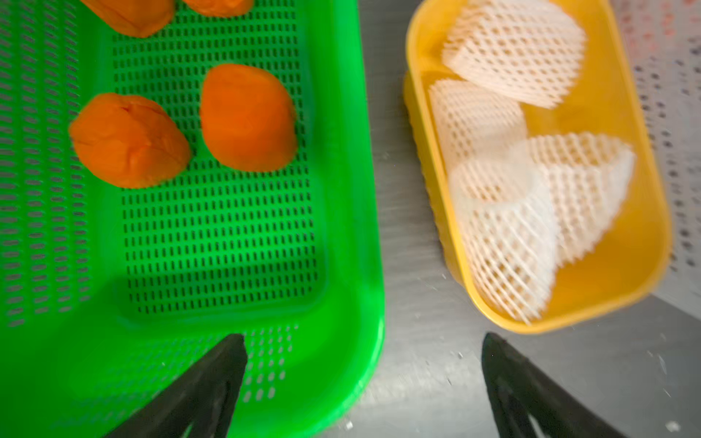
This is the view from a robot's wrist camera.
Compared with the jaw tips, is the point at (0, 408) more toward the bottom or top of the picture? The point at (0, 408) is closer to the bottom edge than the jaw tips.
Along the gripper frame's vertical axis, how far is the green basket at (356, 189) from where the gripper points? It's 3.9 cm up in the gripper's frame.
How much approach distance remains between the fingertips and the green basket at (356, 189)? 5.8 cm along the approach axis.
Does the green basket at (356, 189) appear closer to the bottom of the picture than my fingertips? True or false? False.
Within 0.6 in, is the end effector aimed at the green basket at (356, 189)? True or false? False.
